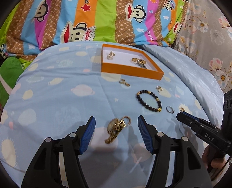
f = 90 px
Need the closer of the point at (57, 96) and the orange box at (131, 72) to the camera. point at (57, 96)
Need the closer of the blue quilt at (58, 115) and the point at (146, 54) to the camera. blue quilt at (58, 115)
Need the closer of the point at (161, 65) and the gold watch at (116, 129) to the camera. gold watch at (116, 129)
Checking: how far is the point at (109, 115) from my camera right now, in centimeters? 15.7
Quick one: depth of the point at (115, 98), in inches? 7.4
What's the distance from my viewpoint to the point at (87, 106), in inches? 6.3
